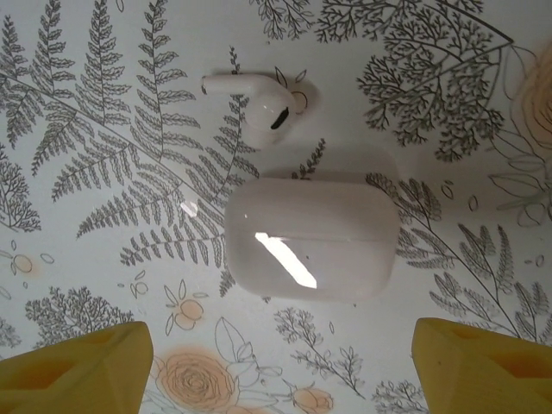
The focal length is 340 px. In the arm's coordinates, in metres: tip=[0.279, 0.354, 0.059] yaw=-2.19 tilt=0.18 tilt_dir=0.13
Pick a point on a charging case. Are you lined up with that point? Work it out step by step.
Charging case: pixel (310, 237)
Going straight down, the gripper lands at: (290, 287)
Offset right in the image ≈ 0.007 m
Offset up in the image ≈ 0.020 m
Image right, in the arm's axes = (cos(yaw), sin(yaw)) = (cos(-2.19), sin(-2.19)) = (-0.580, -0.814)
Image up, in the arm's axes = (-sin(yaw), cos(yaw)) = (0.814, -0.580)
Move = offset right × image right + offset up × image up = 0.007 × (-0.580, -0.814) + 0.020 × (0.814, -0.580) = (0.012, -0.017) m
Goal = tip + move = (0.279, 0.354) + (0.012, -0.017) = (0.291, 0.337) m
Distance to move = √(0.012² + (-0.017)²) = 0.021 m
Lined up (within 0.02 m)? 0.021 ≥ 0.02, so no
